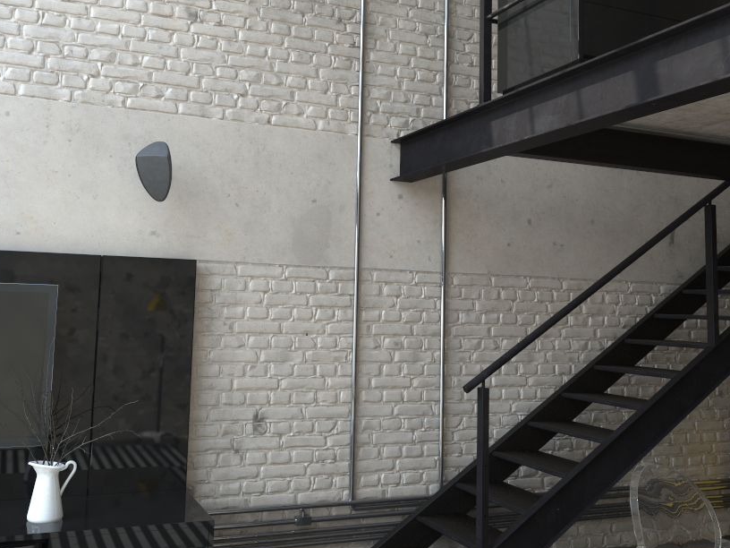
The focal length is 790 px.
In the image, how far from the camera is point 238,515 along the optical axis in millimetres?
4293

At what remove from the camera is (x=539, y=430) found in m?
4.84

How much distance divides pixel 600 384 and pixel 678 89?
2.70 metres

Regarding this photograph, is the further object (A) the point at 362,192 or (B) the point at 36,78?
(A) the point at 362,192

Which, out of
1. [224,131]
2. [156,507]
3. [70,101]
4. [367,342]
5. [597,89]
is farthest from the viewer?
[367,342]

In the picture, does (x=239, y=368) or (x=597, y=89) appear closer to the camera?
(x=597, y=89)

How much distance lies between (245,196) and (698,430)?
3563 mm

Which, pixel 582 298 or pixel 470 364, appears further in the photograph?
pixel 470 364

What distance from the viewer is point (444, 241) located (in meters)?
4.82

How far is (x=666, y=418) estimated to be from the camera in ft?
14.2

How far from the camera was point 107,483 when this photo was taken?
392 cm

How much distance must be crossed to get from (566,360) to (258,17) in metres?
2.88

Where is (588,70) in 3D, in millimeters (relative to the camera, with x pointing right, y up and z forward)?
(910, 831, 3223)

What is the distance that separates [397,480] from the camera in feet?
15.4

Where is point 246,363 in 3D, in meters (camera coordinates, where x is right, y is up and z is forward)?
(-0.65, -0.49, 4.33)

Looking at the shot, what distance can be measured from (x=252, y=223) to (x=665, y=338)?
3032 millimetres

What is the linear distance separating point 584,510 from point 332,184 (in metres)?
2.17

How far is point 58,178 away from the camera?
3.94m

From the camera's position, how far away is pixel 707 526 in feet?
10.0

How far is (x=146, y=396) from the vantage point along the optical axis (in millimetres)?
4012

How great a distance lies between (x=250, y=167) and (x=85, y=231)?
3.12 ft

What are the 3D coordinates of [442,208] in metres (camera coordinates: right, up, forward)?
(0.47, 0.40, 4.84)

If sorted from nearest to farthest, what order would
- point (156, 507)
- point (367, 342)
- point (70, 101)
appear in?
point (156, 507) < point (70, 101) < point (367, 342)
